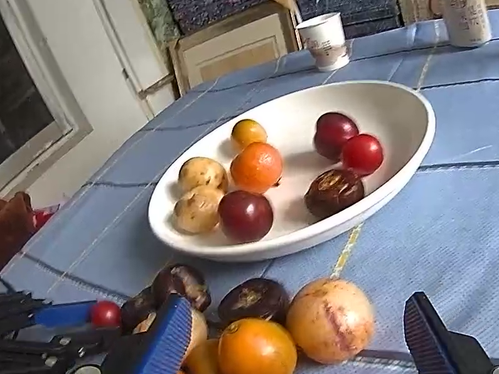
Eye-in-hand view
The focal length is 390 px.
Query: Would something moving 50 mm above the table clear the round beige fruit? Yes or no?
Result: yes
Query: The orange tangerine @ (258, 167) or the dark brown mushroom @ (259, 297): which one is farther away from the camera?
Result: the orange tangerine
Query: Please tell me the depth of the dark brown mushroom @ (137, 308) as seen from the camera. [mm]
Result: ~248 mm
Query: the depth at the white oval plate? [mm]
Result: ~325 mm
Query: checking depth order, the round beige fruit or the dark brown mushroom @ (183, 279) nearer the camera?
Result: the round beige fruit
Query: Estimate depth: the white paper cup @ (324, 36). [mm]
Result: ~563 mm
